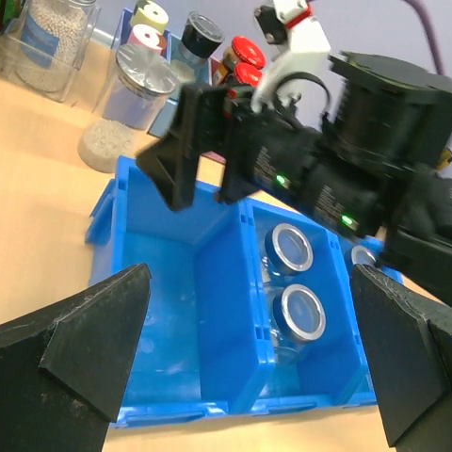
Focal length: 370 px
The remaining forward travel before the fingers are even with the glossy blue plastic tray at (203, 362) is 7 centimeters.
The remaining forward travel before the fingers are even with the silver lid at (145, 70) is 29 centimeters.
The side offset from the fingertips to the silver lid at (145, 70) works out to 12 centimeters to the left.
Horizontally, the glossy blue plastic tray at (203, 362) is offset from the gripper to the left.
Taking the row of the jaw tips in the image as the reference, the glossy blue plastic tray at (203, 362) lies below it.
